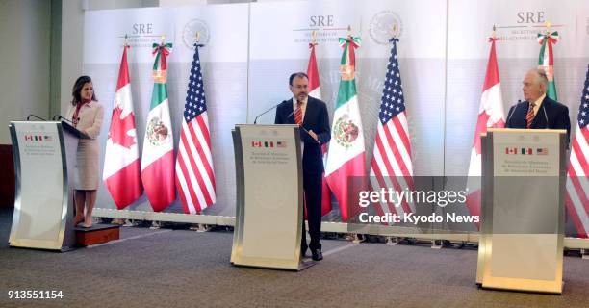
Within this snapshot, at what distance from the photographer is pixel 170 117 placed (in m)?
7.70

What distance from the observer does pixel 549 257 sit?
4359 mm

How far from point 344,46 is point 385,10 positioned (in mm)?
560

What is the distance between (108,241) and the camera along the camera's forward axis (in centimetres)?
632

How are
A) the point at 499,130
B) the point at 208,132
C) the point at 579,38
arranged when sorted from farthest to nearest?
the point at 208,132
the point at 579,38
the point at 499,130

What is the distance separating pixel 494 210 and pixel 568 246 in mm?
2204

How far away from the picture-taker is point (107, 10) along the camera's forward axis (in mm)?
8062

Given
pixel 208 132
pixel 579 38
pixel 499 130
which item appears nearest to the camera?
pixel 499 130

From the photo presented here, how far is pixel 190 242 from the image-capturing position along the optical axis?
6.60 meters

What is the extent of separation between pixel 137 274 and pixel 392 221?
293cm

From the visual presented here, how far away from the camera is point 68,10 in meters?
8.60

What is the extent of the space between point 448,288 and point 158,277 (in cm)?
200

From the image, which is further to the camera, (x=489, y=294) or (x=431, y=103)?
(x=431, y=103)

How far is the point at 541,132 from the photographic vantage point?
4328 mm

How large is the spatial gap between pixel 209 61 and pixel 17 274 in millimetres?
3615

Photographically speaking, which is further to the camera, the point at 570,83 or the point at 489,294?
the point at 570,83

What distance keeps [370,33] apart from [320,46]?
0.54 meters

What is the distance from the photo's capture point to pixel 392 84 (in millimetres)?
6730

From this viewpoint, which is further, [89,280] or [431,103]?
[431,103]

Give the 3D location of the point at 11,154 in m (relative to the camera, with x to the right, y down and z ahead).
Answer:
(-3.83, 0.01, 9.07)

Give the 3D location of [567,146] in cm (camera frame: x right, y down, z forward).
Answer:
(179, -5, 441)

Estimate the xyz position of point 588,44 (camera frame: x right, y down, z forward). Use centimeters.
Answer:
(275, -102, 629)

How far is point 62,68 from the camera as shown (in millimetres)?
8586
